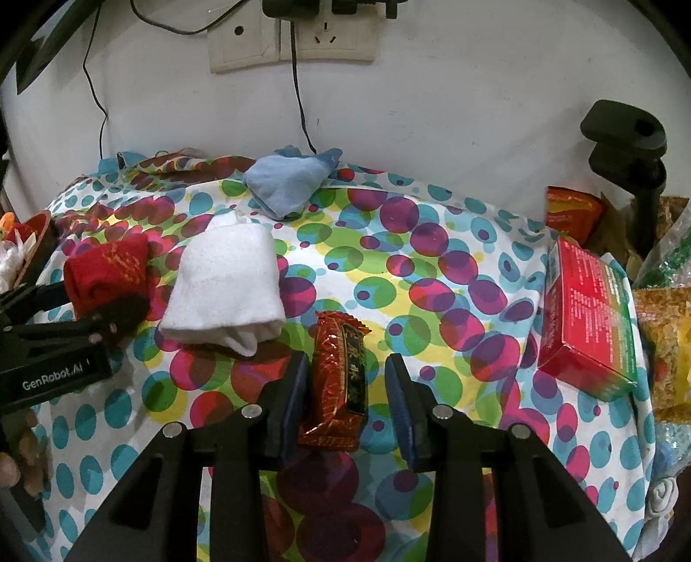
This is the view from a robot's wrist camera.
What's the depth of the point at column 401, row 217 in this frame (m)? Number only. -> 0.193
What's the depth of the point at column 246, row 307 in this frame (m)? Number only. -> 0.108
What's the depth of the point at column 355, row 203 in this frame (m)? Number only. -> 0.202
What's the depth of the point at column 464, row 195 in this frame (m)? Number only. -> 0.241
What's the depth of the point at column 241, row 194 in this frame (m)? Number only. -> 0.224
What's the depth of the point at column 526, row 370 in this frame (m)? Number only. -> 0.125
